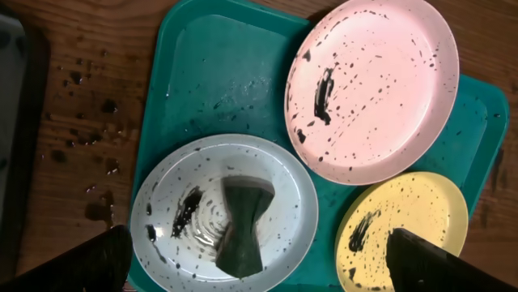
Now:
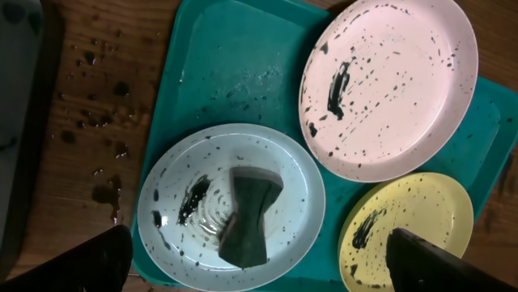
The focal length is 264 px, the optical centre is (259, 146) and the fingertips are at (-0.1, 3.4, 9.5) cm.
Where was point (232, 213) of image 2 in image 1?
[228, 223]
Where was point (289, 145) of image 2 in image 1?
[278, 153]
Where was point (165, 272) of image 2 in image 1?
[161, 286]
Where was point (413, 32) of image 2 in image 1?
[393, 35]
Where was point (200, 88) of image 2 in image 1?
[187, 101]
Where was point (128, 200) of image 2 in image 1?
[121, 216]
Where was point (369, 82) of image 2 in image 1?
[354, 86]
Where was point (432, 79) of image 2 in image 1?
[416, 79]
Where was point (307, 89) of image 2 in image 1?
[293, 96]
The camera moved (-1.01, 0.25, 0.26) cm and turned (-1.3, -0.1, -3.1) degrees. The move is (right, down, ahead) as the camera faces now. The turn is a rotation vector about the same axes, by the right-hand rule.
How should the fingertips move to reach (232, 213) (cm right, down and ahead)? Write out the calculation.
In image 1: (228, 223)
Lens distortion: small
Corrected for the turn = (228, 223) rotated by (1.3, 0.1, 3.1) degrees = (225, 215)
Shift in x = 225 - 232 = -7 px, too small to triangulate
Depth ≈ 28.0 cm
Right of the camera = (x - centre x) × depth / focal length = (232 - 259) × 28.0 / 264 = -2.9 cm
Down from the camera = (y - centre y) × depth / focal length = (213 - 146) × 28.0 / 264 = 7.1 cm
From the fingertips = (right, down, depth) - fingertips = (-2.9, 7.1, 28.0) - (-0.1, 3.4, 9.5) = (-2.8, 3.7, 18.5) cm
Between the fingers? no
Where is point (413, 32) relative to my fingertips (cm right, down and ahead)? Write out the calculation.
In image 1: (393, 35)
Lens distortion: small
Corrected for the turn = (393, 35) rotated by (1.3, 0.1, 3.1) degrees = (401, 35)
Shift in x = 401 - 413 = -12 px
Pixels from centre = 401 - 259 = 142 px
Depth = (focal length × move right - pixels from centre × move ahead) / shift = (264 × (-1.01) - 142 × 0.26) / (-12) = (-266.64 - 36.92) / (-12) = -303.56 / (-12) = 25.3 cm
Right of the camera ≈ 14.9 cm
Down from the camera ≈ -11.1 cm
From the fingertips = (right, down, depth) - fingertips = (14.9, -11.1, 25.3) - (-0.1, 3.4, 9.5) = (15.0, -14.5, 15.8) cm
Between the fingers? no
